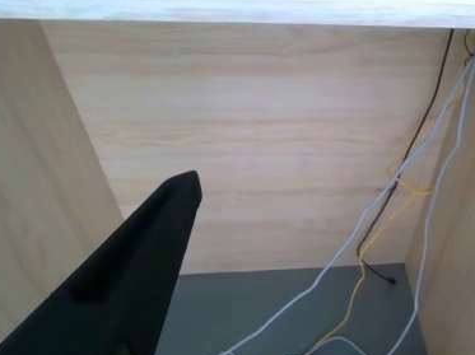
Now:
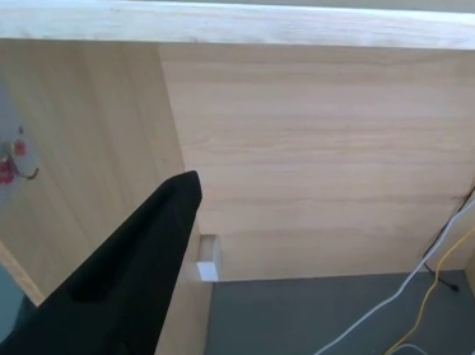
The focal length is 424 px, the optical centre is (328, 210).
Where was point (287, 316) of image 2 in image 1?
[220, 307]
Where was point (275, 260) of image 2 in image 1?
[209, 252]
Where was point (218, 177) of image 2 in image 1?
[132, 171]
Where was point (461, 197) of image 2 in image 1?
[387, 190]
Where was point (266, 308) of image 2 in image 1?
[200, 300]
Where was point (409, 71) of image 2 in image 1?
[307, 63]
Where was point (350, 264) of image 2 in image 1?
[287, 257]
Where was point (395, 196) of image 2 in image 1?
[318, 188]
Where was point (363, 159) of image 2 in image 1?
[278, 151]
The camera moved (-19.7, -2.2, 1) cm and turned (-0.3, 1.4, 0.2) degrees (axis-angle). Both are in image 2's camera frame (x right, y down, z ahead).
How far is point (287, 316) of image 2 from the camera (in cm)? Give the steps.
Same point in image 1: (220, 307)
Lens distortion: small
Without the rotation = (220, 307) rotated by (0.3, -1.4, -0.2) degrees = (209, 306)
Disparity in x = 209 - 287 = -78 px
Pixels from centre = 209 - 328 = -119 px
Depth = (focal length * move right - pixels from centre * move ahead) / disparity = (424 * (-19.7) - (-119) * 1) / (-78) = (-8352.8 - (-119)) / (-78) = -8233.8 / (-78) = 105.6 cm
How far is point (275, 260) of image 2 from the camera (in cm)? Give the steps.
Same point in image 1: (209, 252)
Lens distortion: small
Without the rotation = (209, 252) rotated by (0.3, -1.4, -0.2) degrees = (198, 250)
Disparity in x = 198 - 275 = -77 px
Pixels from centre = 198 - 328 = -130 px
Depth = (focal length * move right - pixels from centre * move ahead) / disparity = (424 * (-19.7) - (-130) * 1) / (-77) = (-8352.8 - (-130)) / (-77) = -8222.8 / (-77) = 106.8 cm
